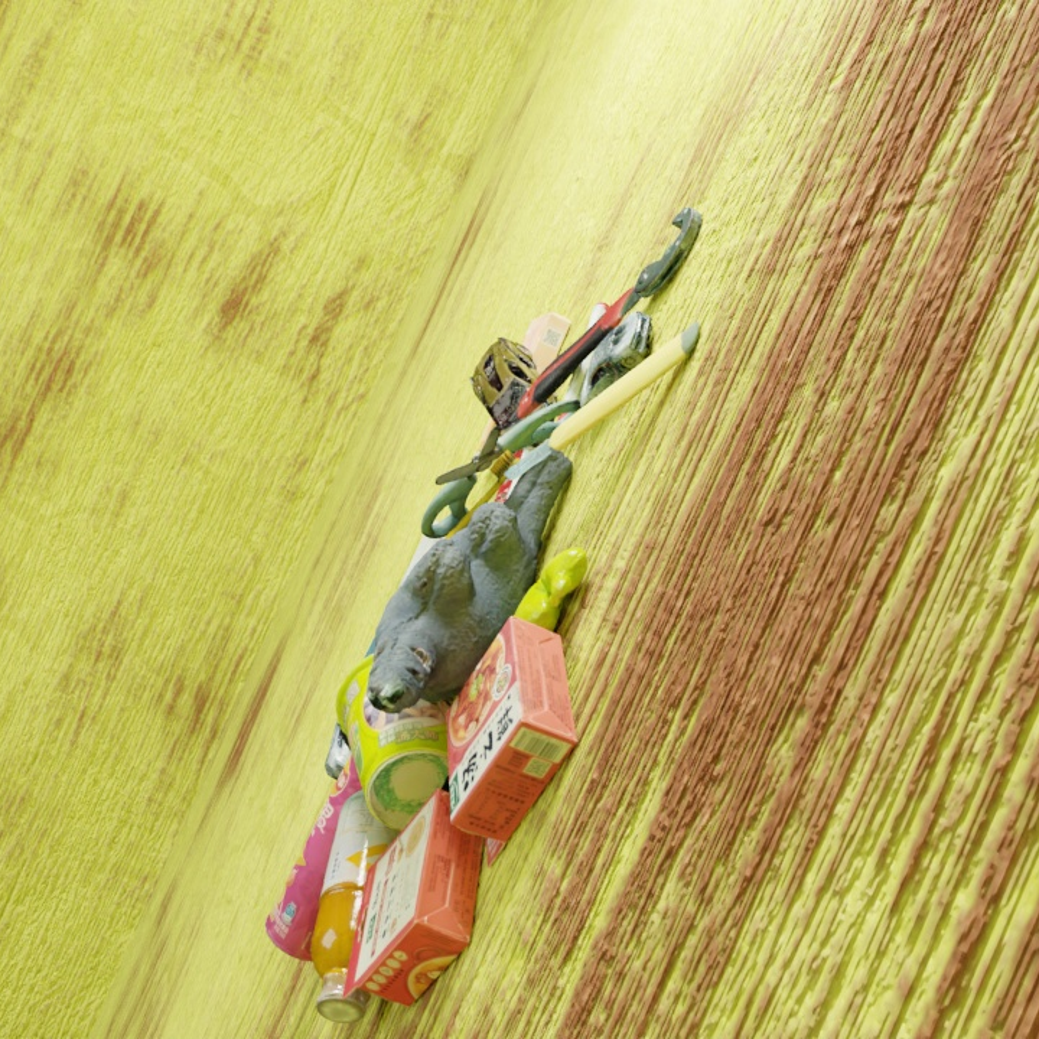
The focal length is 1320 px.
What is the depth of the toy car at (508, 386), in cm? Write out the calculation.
Opposite edges: (515, 342), (484, 448)
Actual span across the line of sight ≈ 11.1 cm
Apparent span = √((515 − 484)² + (448 − 342)²) = 110 px
Distance from the camera = focal length × actual span / apparent span = 1320 × 11.1 / 110 = 133.2 cm
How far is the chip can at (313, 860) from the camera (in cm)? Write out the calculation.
Opposite edges: (350, 760), (292, 956)
Actual span across the line of sight ≈ 18.2 cm
Apparent span = √((350 − 292)² + (956 − 760)²) = 204 px
Distance from the camera = focal length × actual span / apparent span = 1320 × 18.2 / 204 = 117.8 cm
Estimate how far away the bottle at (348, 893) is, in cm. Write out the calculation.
Opposite edges: (363, 793), (325, 1018)
Actual span across the line of sight ≈ 18.0 cm
Apparent span = √((363 − 325)² + (1018 − 793)²) = 228 px
Distance from the camera = focal length × actual span / apparent span = 1320 × 18.0 / 228 = 104.2 cm
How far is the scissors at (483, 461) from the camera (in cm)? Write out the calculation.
Opposite edges: (425, 537), (565, 400)
Actual span across the line of sight ≈ 16.8 cm
Apparent span = √((565 − 425)² + (537 − 400)²) = 196 px
Distance from the camera = focal length × actual span / apparent span = 1320 × 16.8 / 196 = 113.1 cm
